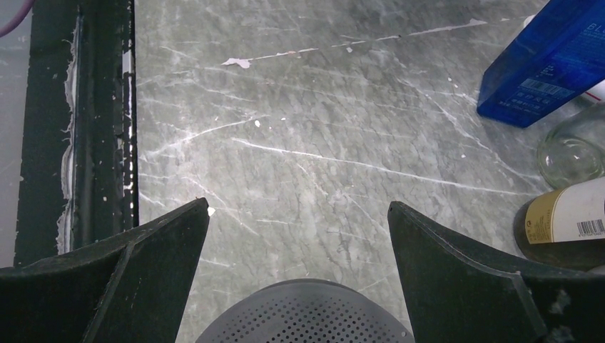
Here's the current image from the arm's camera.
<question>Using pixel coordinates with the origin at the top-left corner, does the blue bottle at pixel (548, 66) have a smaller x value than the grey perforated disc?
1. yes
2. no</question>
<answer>2</answer>
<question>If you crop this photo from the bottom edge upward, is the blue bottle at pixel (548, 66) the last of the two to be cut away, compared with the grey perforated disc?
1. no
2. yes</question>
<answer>2</answer>
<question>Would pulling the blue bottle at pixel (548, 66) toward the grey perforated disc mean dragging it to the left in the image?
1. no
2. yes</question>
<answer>2</answer>
